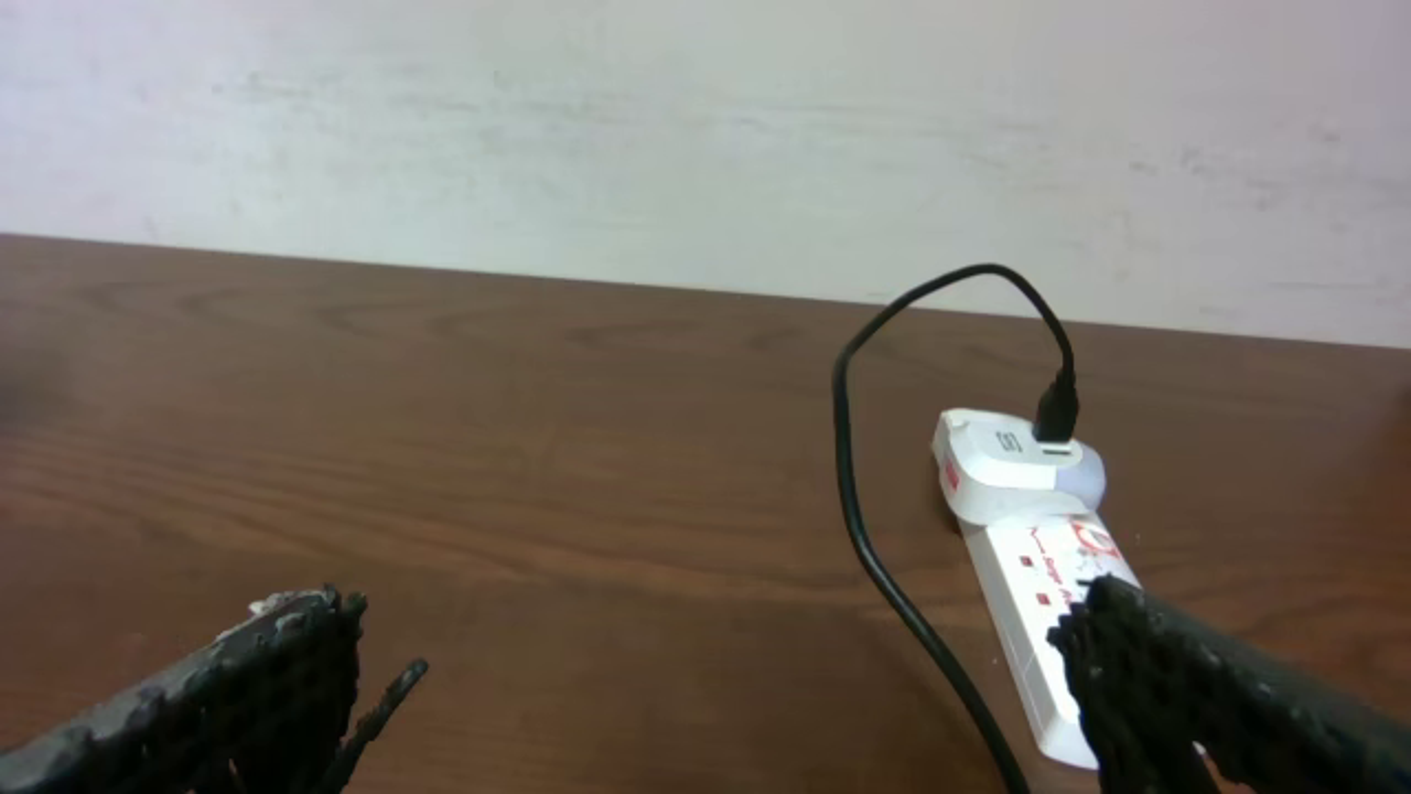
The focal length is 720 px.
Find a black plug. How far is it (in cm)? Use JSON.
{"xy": [1054, 420], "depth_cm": 33.6}
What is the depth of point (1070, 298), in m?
0.598
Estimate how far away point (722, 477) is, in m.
0.394
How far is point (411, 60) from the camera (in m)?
0.536
